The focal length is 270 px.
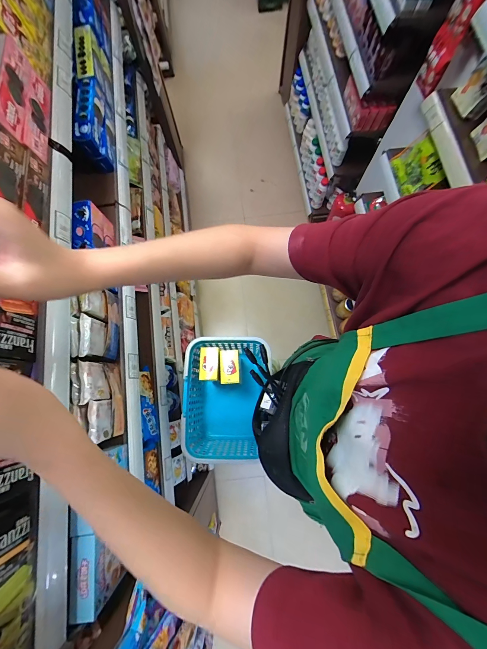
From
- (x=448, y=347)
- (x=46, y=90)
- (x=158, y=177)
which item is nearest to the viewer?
(x=448, y=347)

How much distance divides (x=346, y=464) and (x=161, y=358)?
0.859 m

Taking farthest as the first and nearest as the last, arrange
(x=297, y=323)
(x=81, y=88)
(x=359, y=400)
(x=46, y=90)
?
(x=297, y=323)
(x=81, y=88)
(x=46, y=90)
(x=359, y=400)

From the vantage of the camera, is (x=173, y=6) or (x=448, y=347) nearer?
(x=448, y=347)

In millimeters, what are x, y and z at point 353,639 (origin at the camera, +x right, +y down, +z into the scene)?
(78, 224, 189)

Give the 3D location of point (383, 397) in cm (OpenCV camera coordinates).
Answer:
(14.5, 7.6, 27.5)

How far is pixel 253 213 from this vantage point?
1.858 meters

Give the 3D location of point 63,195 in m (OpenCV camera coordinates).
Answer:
(-0.382, -0.273, 0.563)

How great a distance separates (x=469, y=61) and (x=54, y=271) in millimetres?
1115

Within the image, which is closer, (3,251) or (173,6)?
(3,251)

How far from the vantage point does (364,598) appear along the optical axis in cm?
21.2

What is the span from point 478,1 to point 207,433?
1.406m

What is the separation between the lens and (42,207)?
0.515 m

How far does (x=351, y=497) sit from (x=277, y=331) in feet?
4.426

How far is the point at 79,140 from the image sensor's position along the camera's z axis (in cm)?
68.8

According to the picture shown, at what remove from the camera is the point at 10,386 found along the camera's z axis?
0.176 metres

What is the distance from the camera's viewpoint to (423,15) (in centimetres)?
85.3

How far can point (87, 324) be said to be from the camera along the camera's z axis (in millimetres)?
559

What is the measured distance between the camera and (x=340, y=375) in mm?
329

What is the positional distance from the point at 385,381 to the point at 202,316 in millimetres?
1531

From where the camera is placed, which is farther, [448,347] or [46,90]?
[46,90]

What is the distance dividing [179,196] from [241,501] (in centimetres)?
170.4

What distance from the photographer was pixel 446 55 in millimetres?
713
